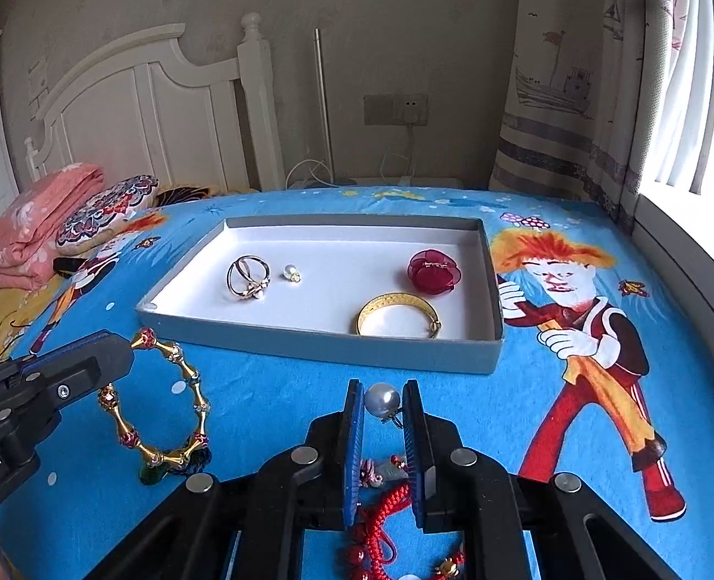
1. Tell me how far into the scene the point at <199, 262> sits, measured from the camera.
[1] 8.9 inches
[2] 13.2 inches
[2]
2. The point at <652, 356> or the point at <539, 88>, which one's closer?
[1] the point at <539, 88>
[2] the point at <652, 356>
[2]
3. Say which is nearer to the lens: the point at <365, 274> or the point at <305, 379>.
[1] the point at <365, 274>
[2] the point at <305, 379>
[2]
